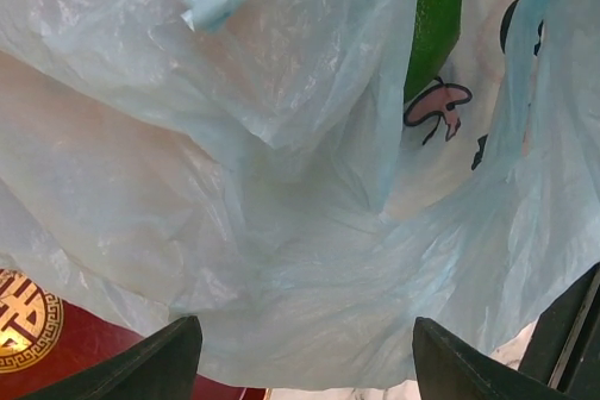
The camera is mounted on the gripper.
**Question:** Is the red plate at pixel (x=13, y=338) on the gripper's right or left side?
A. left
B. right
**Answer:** A

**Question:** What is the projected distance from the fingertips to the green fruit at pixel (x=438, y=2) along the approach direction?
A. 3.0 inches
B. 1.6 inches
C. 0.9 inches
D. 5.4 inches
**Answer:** D

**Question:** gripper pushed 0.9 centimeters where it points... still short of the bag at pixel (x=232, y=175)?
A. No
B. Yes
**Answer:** B

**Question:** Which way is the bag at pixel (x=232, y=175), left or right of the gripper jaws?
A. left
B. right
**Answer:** A

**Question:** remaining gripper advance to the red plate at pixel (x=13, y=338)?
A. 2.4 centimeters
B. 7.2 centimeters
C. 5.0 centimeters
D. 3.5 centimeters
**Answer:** C

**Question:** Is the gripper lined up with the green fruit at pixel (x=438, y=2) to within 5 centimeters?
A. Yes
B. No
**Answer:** B

